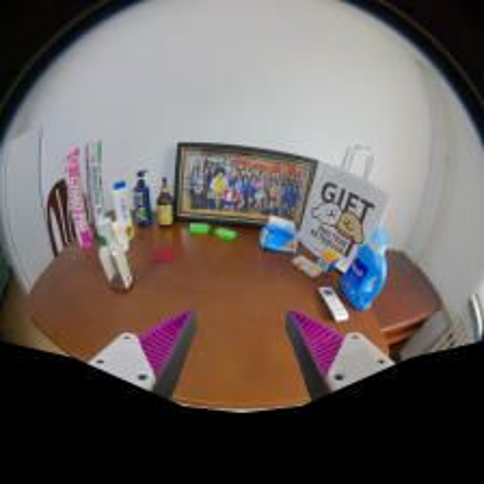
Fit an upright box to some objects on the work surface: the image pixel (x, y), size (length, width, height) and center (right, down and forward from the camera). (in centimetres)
- white remote control: [331, 299]; [12.4, 5.3, 1.9]; [26.3, 18.1, 48.2] cm

